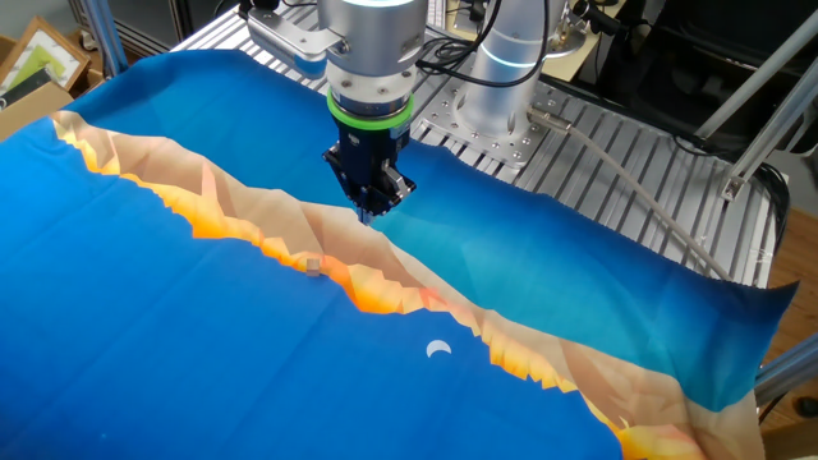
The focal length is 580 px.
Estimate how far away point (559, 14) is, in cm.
95.9
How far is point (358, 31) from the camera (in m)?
0.486
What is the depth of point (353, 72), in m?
0.521
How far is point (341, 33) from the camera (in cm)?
49.4
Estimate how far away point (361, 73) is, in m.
0.519
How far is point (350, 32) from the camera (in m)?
0.489
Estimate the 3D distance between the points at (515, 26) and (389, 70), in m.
0.518
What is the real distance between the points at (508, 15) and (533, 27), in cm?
4.6
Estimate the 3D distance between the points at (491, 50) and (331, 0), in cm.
59.1
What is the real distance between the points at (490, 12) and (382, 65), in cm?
55.6
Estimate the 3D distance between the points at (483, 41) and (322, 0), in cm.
60.2
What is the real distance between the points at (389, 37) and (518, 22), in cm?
53.1
